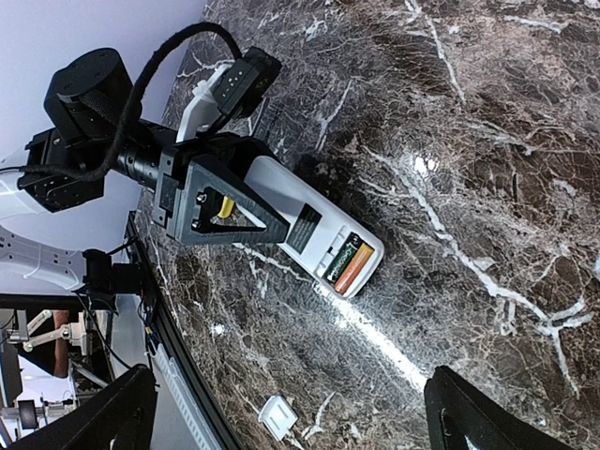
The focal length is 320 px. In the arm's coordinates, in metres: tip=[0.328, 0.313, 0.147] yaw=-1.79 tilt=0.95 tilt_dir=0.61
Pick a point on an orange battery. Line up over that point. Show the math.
Orange battery: pixel (366, 252)
Going straight down, the gripper lands at: (443, 325)
Offset right in the picture ≈ -0.053 m
Offset up in the picture ≈ 0.051 m
Picture right, in the arm's axes = (cos(yaw), sin(yaw)) = (cos(-1.79), sin(-1.79)) = (-0.217, -0.976)
Picture up, in the arm's axes = (-sin(yaw), cos(yaw)) = (0.976, -0.217)
Move = offset right * picture right + offset up * picture up = -0.053 * (-0.217, -0.976) + 0.051 * (0.976, -0.217) = (0.061, 0.041) m
Target = tip + move = (0.328, 0.313) + (0.061, 0.041) = (0.389, 0.354) m
Distance to move = sqrt(0.061^2 + 0.041^2) = 0.073 m
Already lined up (within 0.02 m)? 0.073 >= 0.02, so no
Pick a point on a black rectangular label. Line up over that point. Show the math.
Black rectangular label: pixel (307, 222)
Going straight down, the gripper lands at: (443, 325)
Offset right in the picture ≈ -0.099 m
Offset up in the picture ≈ 0.075 m
Picture right, in the arm's axes = (cos(yaw), sin(yaw)) = (cos(-1.79), sin(-1.79)) = (-0.217, -0.976)
Picture up, in the arm's axes = (-sin(yaw), cos(yaw)) = (0.976, -0.217)
Move = offset right * picture right + offset up * picture up = -0.099 * (-0.217, -0.976) + 0.075 * (0.976, -0.217) = (0.095, 0.080) m
Target = tip + move = (0.328, 0.313) + (0.095, 0.080) = (0.423, 0.393) m
Distance to move = sqrt(0.095^2 + 0.080^2) = 0.124 m
Already lined up (within 0.02 m)? 0.124 >= 0.02, so no
